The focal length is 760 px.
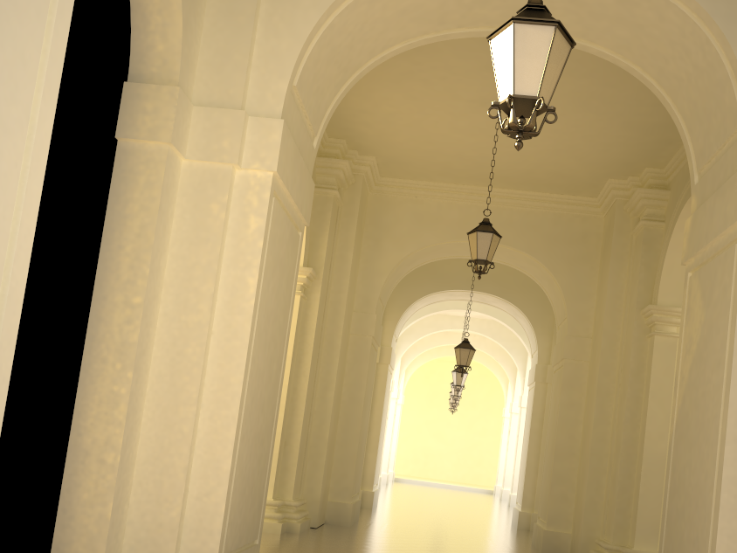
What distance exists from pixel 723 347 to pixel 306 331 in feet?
26.1

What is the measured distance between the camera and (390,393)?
27.6 meters

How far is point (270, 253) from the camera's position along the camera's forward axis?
20.7 ft

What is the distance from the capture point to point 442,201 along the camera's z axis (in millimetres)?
14890

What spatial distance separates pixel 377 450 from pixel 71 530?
13.5 m

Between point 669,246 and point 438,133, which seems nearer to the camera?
point 669,246

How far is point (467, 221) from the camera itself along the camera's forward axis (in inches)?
581

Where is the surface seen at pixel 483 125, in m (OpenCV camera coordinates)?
(1.76, -2.28, 12.08)

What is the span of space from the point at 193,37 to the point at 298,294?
6658 millimetres

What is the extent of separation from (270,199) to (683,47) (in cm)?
369

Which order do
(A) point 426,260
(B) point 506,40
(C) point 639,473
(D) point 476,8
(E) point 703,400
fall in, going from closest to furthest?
(B) point 506,40, (E) point 703,400, (D) point 476,8, (C) point 639,473, (A) point 426,260

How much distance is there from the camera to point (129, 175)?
5.86m

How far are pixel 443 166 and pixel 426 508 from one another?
10407 millimetres

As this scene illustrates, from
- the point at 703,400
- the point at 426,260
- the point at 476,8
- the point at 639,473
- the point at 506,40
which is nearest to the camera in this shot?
the point at 506,40

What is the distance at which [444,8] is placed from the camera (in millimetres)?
7304

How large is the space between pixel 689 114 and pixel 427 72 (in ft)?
14.4

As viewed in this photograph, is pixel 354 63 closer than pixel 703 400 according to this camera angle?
No

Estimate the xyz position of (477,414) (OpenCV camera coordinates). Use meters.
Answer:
(5.77, 7.30, 39.93)

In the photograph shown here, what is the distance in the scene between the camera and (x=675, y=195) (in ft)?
39.9

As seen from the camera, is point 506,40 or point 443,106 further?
point 443,106

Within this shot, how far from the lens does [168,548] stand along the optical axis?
5.50 m

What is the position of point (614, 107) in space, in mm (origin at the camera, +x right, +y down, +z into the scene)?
(3405, -2318, 10929)

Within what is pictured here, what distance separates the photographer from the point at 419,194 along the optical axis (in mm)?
14873
